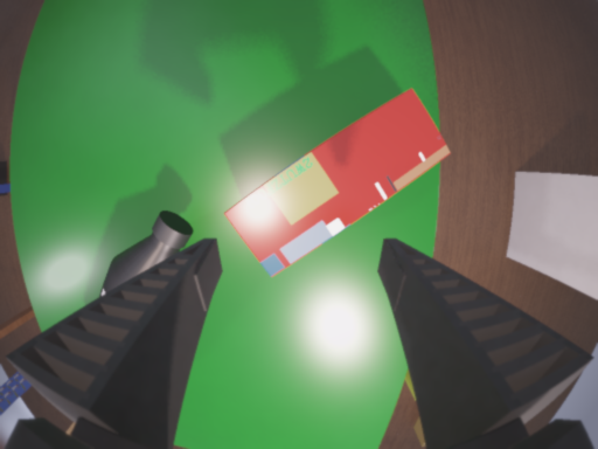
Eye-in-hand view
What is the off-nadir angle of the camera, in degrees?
~10°
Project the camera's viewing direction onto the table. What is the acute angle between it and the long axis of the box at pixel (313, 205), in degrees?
~59°
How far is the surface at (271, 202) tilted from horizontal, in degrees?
~0°
